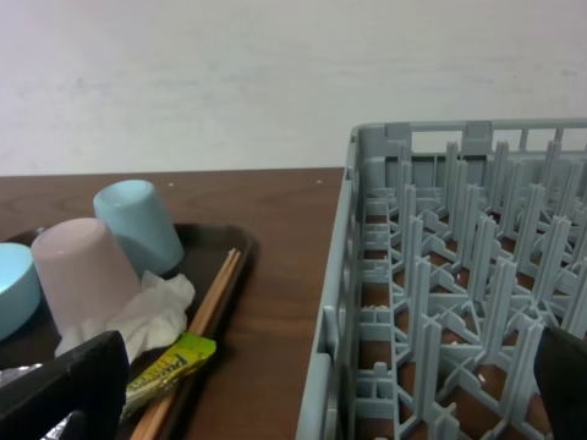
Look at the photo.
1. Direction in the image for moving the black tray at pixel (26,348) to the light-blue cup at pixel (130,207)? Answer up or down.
Up
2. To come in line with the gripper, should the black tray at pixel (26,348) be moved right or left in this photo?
Right
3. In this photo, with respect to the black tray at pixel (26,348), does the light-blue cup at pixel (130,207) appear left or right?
Right
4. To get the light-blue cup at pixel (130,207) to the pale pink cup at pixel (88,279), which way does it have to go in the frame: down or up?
Down
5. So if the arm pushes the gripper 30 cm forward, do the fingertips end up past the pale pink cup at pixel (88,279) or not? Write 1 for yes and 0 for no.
1
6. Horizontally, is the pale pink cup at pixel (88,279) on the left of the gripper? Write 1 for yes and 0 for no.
1
